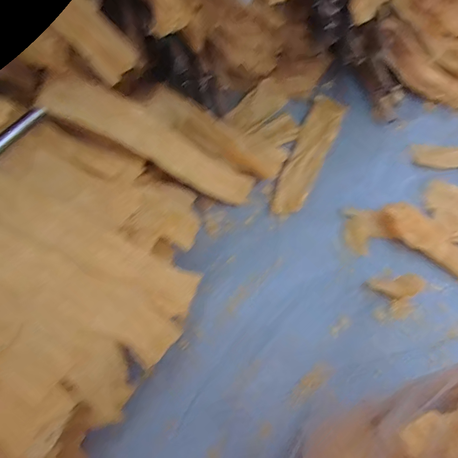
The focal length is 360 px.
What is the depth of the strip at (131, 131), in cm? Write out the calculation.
Edges: (45, 82), (251, 188)
Physical size ≈ 40.5 cm
Size in pixels = √((251 − 45)² + (188 − 82)²) = 232 px
Depth = focal length × physical size / size in pixels = 360 × 40.5 / 232 = 62.8 cm
